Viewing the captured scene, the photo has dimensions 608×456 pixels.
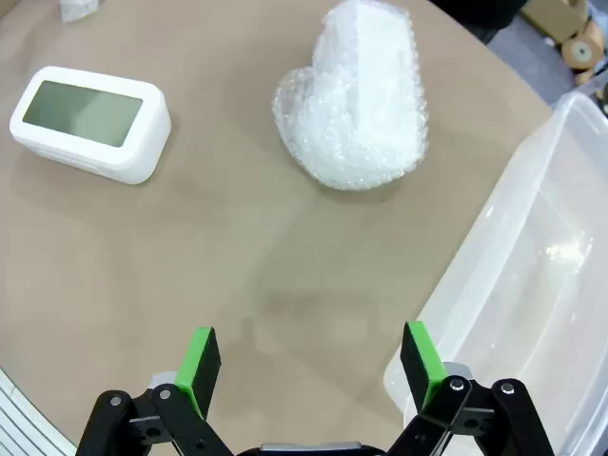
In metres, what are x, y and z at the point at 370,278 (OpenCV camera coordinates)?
(0.053, 0.040, 0.273)

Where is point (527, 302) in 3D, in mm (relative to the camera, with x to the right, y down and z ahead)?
(223, 73, 291)

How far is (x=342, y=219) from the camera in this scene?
278 millimetres

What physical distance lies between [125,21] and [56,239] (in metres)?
0.226

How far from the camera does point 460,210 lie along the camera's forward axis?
0.296 meters

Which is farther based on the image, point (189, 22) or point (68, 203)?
point (189, 22)

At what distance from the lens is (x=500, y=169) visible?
1.019ft

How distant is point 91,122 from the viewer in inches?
8.46

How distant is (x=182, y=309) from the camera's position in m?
0.248

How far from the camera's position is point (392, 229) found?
28.3 cm

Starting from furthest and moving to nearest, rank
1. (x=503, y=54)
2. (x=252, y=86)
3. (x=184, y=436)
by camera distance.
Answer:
(x=503, y=54)
(x=252, y=86)
(x=184, y=436)

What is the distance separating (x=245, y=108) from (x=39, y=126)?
0.175 m

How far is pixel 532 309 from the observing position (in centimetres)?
29.0

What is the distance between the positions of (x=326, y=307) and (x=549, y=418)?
242 mm

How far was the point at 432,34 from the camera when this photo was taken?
32.9 centimetres

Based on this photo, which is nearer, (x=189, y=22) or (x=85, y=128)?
(x=85, y=128)

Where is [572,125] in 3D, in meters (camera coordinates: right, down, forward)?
(0.252, -0.099, 0.247)

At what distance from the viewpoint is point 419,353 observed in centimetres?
11.3

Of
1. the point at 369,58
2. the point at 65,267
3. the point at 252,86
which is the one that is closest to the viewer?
the point at 369,58

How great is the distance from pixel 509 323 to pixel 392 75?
24.7 cm

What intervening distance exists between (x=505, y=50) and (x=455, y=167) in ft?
6.059

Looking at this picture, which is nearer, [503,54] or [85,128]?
[85,128]

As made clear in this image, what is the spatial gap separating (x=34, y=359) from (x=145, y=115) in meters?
0.226
